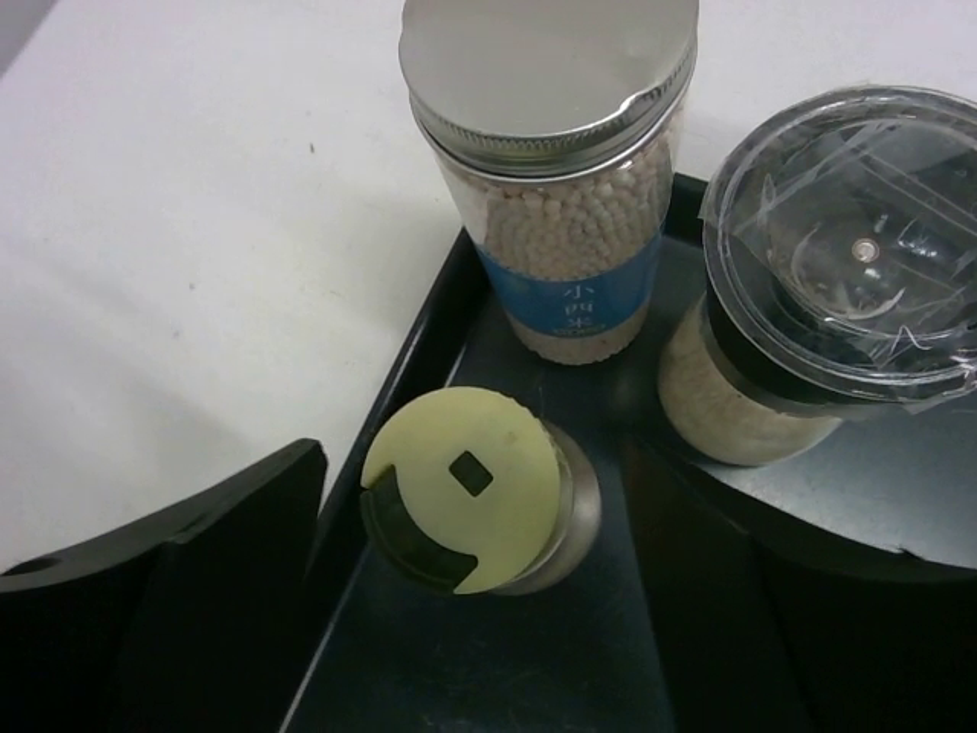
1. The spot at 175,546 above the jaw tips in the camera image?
No.
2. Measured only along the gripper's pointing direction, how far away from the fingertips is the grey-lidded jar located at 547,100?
The approach depth from the fingertips to the grey-lidded jar located at 547,100 is about 0.026 m.
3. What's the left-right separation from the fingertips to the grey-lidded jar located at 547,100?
Relative to the jaws, the side-to-side position of the grey-lidded jar located at 547,100 is 0.015 m to the right.
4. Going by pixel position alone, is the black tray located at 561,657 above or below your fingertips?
The black tray located at 561,657 appears below the fingertips in the picture.
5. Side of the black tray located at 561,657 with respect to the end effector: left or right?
Horizontally, the black tray located at 561,657 is offset from the gripper to the right.
